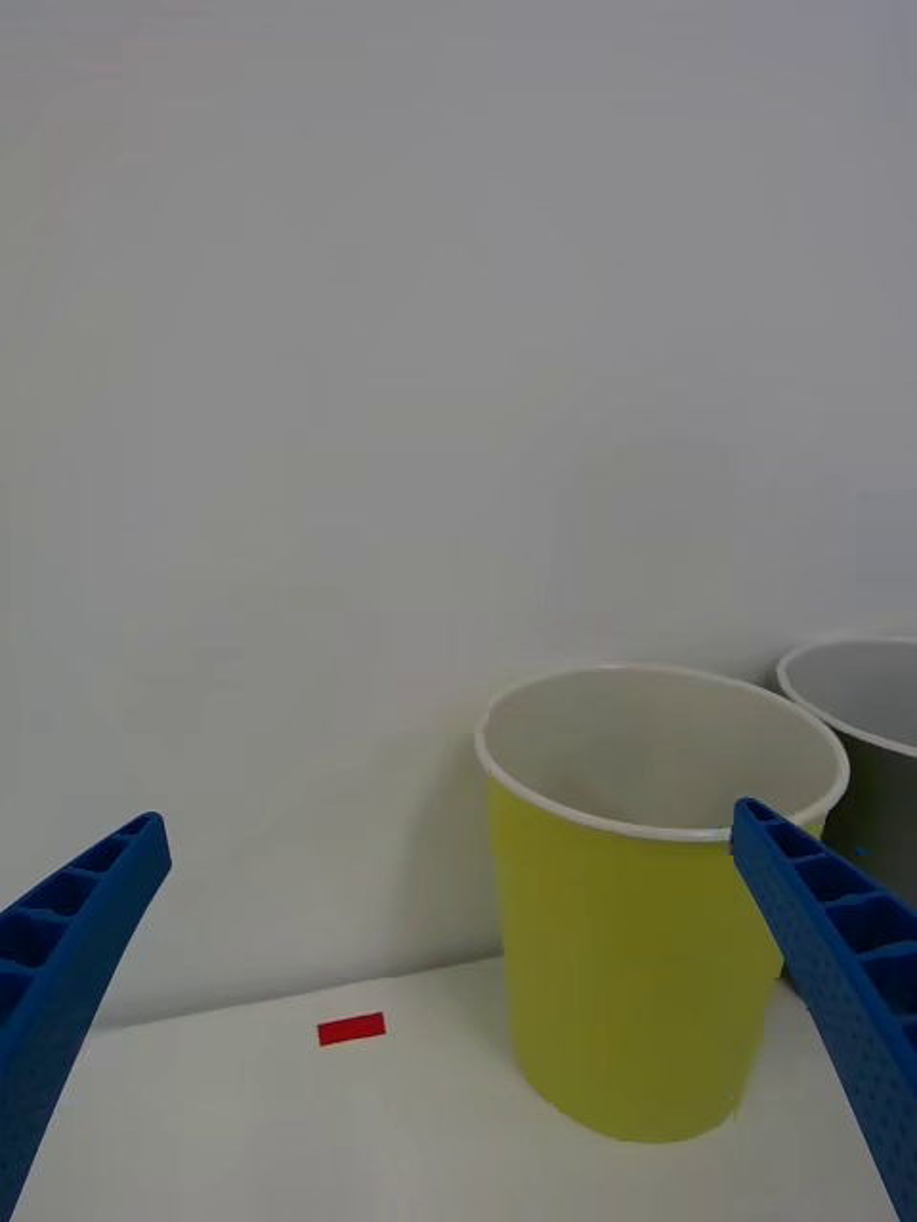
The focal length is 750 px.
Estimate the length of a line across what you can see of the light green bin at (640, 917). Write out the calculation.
Real size ≈ 29.0 cm
Edges: (546, 1099), (691, 670)
Size in pixels = √((691 − 546)² + (1099 − 670)²) = 453 px
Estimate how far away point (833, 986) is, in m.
0.099
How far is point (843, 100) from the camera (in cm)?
45.5
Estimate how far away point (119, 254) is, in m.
0.386
